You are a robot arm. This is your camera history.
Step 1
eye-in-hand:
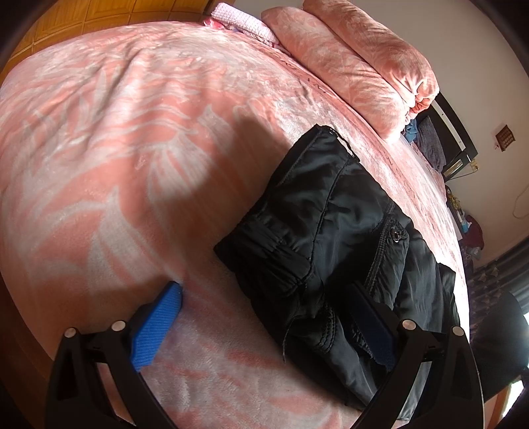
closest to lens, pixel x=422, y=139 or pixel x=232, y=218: Pixel x=232, y=218
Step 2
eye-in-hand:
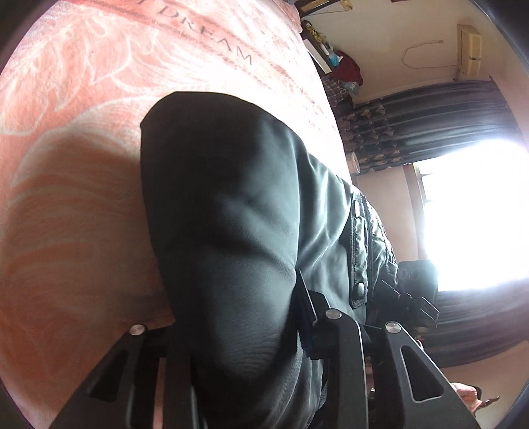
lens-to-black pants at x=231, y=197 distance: 0.081 m
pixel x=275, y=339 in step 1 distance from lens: 0.103 m
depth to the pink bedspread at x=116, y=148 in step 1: 0.107 m
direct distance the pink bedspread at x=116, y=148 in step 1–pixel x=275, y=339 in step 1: 0.161 m
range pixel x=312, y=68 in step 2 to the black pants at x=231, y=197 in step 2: 0.936 m
